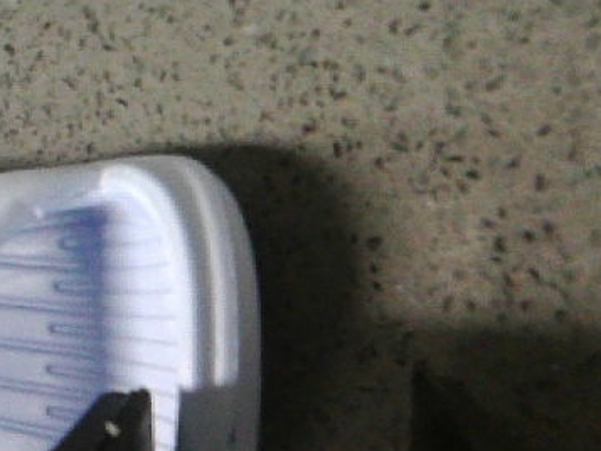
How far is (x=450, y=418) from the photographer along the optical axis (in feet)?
0.33

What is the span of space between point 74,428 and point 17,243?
0.05m

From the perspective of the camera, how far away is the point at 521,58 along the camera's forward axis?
0.13 metres

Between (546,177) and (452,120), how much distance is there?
18mm

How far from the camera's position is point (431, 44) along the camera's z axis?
0.454ft

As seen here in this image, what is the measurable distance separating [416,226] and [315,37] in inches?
1.60

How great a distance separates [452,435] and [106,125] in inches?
4.43

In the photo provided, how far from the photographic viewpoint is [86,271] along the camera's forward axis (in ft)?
0.46

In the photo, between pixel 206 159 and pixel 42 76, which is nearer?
pixel 206 159

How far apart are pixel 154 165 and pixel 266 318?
0.04 metres

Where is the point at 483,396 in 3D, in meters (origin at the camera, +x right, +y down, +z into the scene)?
(0.028, 0.026, 0.128)

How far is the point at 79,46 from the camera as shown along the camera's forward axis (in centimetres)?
18.7

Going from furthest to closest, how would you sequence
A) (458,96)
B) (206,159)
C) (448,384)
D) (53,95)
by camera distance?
(53,95), (206,159), (458,96), (448,384)

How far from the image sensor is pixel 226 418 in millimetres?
117

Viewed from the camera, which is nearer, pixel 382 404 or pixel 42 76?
pixel 382 404

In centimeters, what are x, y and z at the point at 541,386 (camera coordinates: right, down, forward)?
(3.5, 2.4, 12.4)

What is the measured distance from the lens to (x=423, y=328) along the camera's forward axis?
13.5 cm

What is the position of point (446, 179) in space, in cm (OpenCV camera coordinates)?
(2.4, -0.7, 13.5)

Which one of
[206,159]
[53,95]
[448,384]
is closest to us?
[448,384]

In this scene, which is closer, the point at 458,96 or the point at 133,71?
the point at 458,96

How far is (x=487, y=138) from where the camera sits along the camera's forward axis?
0.432 ft

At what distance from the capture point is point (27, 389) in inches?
5.50
